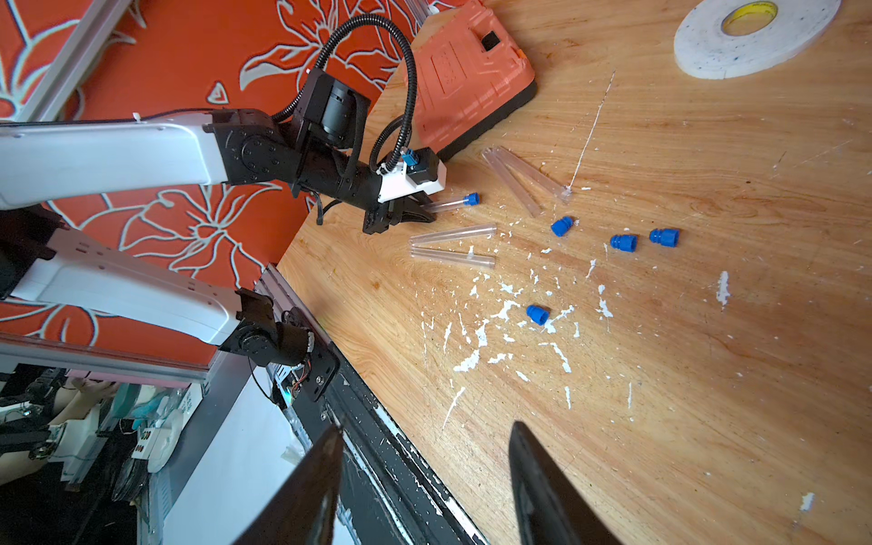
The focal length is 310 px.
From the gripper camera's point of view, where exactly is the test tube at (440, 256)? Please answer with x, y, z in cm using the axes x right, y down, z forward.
(2.1, -1.3, 44.9)

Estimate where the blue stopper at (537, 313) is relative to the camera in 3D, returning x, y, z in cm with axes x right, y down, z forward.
(12.0, 4.8, 33.0)

